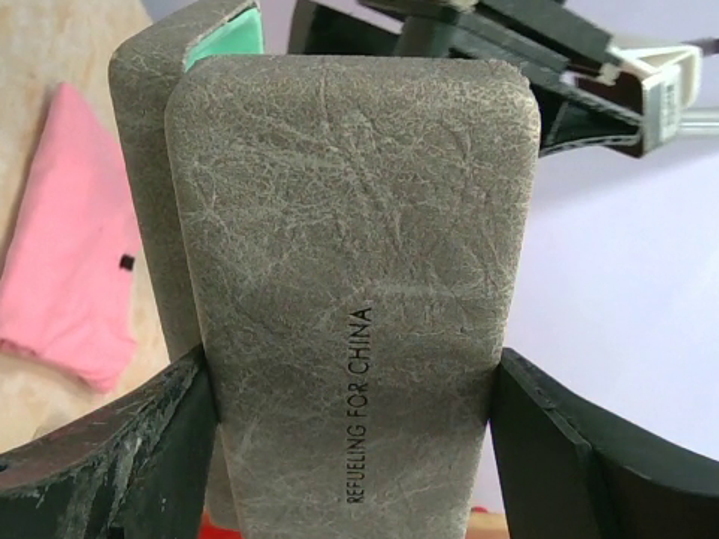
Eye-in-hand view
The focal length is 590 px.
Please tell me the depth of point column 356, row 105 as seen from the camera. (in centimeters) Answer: ~9.7 cm.
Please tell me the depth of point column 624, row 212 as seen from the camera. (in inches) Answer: ~31.6 in.
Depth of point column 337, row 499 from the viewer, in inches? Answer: ~5.8 in.
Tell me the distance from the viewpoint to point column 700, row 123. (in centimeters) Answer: ~75.9 cm.
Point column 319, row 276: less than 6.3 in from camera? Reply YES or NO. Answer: YES.
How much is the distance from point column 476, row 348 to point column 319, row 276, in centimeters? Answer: ~3.6 cm.
